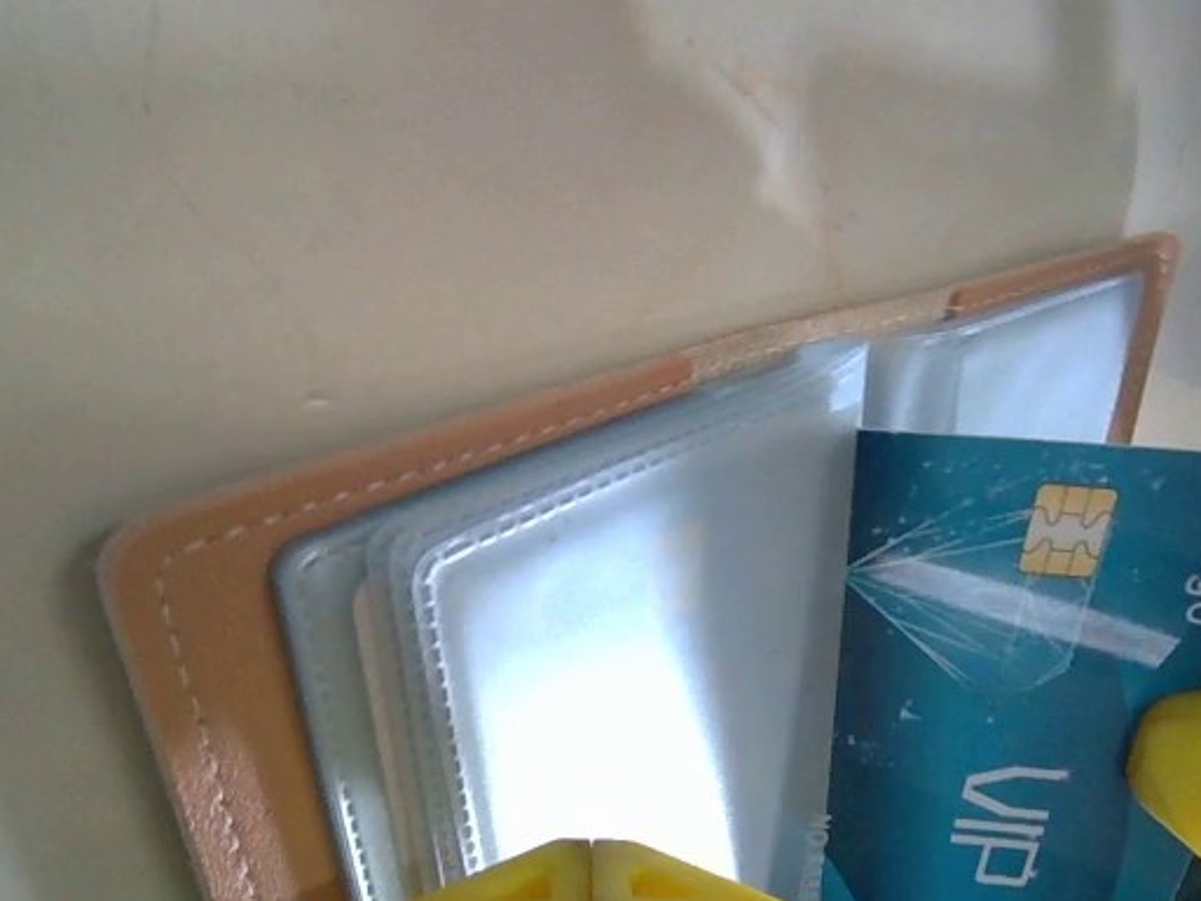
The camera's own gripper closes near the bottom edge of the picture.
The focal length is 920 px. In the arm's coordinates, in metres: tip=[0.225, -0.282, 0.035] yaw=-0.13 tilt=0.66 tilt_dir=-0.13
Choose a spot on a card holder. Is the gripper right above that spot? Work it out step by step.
Card holder: at (193, 600)
Where the gripper would land: (534, 832)
Error right in the picture: about -0.028 m
Error up in the picture: about 0.038 m
Picture right, in the arm's axes = (cos(yaw), sin(yaw)) = (cos(-0.13), sin(-0.13)) = (0.992, -0.130)
Picture up, in the arm's axes = (-sin(yaw), cos(yaw)) = (0.130, 0.992)
Move = error right * picture right + error up * picture up = -0.028 * (0.992, -0.130) + 0.038 * (0.130, 0.992) = (-0.023, 0.041) m
New position = tip + move = (0.225, -0.282) + (-0.023, 0.041) = (0.202, -0.241) m
Distance to move = sqrt((-0.023)^2 + 0.041^2) = 0.047 m
Lined up (within 0.02 m)? 0.047 >= 0.02, so no
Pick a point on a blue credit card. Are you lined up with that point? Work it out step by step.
Blue credit card: at (1040, 588)
Where the gripper would land: (534, 832)
Error right in the picture: about 0.063 m
Error up in the picture: about 0.017 m
Picture right, in the arm's axes = (cos(yaw), sin(yaw)) = (cos(-0.13), sin(-0.13)) = (0.992, -0.130)
Picture up, in the arm's axes = (-sin(yaw), cos(yaw)) = (0.130, 0.992)
Move = error right * picture right + error up * picture up = 0.063 * (0.992, -0.130) + 0.017 * (0.130, 0.992) = (0.065, 0.009) m
New position = tip + move = (0.225, -0.282) + (0.065, 0.009) = (0.290, -0.273) m
Distance to move = sqrt(0.065^2 + 0.009^2) = 0.066 m
Lined up (within 0.02 m)? 0.066 >= 0.02, so no
